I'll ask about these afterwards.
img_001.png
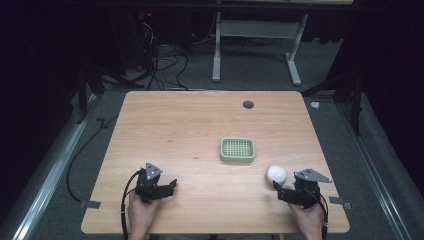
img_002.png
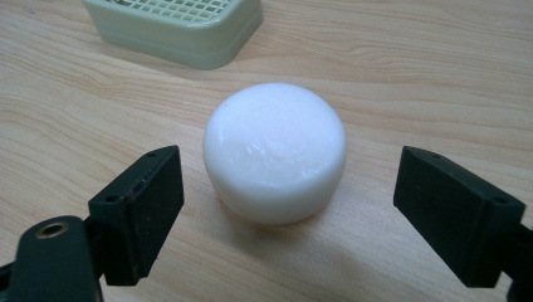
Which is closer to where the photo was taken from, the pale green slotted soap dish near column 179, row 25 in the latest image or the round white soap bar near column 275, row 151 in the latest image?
round white soap bar
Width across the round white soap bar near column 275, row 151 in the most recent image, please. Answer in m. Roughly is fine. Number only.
0.06
